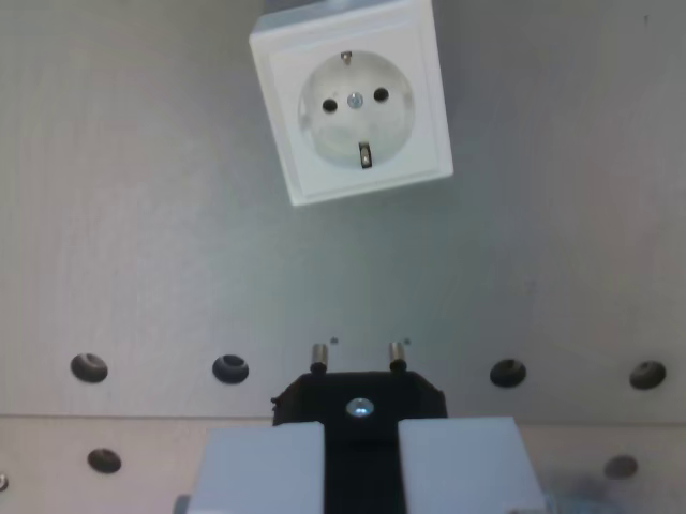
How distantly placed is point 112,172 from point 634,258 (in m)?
0.242

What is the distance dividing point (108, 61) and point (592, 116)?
0.202 meters

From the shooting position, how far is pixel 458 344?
32.8 cm

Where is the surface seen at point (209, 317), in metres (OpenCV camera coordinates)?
(-0.066, 0.023, 0.319)

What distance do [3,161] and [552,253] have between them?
249mm

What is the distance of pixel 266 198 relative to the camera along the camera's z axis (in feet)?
0.959

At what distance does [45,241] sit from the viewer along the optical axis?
0.301m

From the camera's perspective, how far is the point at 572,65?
0.268 metres

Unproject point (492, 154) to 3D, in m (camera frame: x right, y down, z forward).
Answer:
(0.065, -0.051, 0.285)

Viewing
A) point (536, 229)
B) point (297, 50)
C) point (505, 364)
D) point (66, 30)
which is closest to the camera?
point (297, 50)

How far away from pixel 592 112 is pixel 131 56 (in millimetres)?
192

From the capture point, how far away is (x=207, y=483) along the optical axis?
99 mm

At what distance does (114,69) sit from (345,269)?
0.431ft

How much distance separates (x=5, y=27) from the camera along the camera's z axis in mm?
261

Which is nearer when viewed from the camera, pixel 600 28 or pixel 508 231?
pixel 600 28

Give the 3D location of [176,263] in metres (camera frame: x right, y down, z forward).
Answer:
(-0.079, -0.003, 0.306)

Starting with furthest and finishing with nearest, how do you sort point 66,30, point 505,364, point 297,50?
point 505,364 > point 66,30 > point 297,50

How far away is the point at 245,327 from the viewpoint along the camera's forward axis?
32.2cm

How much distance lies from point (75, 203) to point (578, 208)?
0.226 metres

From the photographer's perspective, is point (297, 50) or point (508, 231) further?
point (508, 231)

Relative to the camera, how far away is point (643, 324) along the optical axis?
0.325 metres

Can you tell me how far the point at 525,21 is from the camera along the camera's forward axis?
26.0 centimetres

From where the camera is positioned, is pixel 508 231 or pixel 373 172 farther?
pixel 508 231
